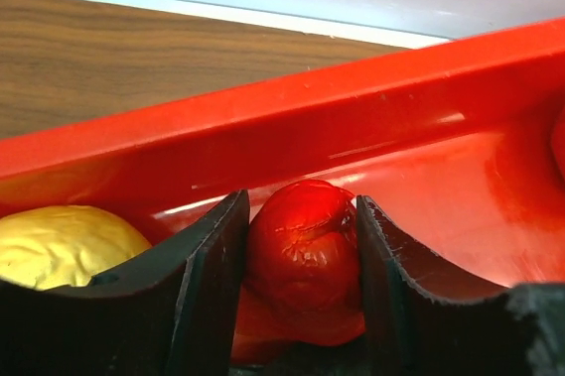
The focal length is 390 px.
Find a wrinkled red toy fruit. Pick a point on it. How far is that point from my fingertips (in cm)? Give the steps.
Where the fingertips would meet: at (302, 205), depth: about 14.8 cm
Wrinkled red toy fruit: at (304, 258), depth: about 11.9 cm
Ahead = object depth - fingertip depth = 11.9 - 14.8 = -2.9 cm
Right of the fingertips: about 0.2 cm
Down from the fingertips: about 1.2 cm
Straight-line distance = sqrt(ahead^2 + right^2 + down^2) = sqrt((-2.9)^2 + 0.2^2 + 1.2^2) = 3.1 cm
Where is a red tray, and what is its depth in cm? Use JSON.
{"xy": [397, 93], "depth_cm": 13.3}
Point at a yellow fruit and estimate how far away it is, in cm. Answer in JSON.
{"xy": [60, 242], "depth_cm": 12.1}
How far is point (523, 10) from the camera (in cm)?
21.2
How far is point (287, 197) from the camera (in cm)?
13.3
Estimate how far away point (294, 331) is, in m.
0.12
